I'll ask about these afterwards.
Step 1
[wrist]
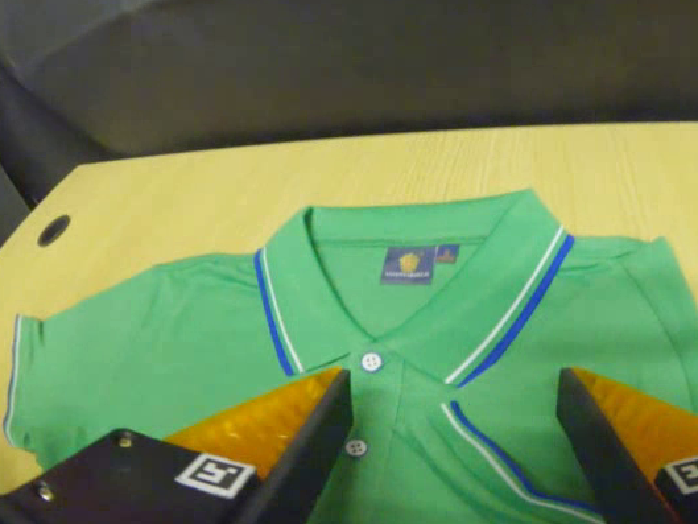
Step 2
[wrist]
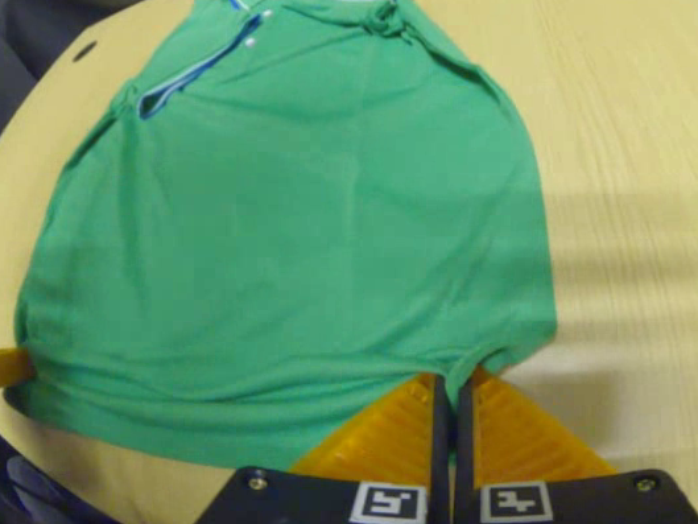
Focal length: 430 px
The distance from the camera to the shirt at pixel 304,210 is 9.4 in.
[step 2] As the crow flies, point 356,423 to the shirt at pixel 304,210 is 6.0 in.
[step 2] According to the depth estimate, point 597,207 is 7.3 in from the camera.
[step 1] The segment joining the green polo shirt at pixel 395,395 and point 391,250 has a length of 3.9 in.
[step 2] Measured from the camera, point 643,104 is 7.7 in away.
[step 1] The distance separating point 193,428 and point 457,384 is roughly 4.4 in.
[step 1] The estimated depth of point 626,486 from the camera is 2.9 in.
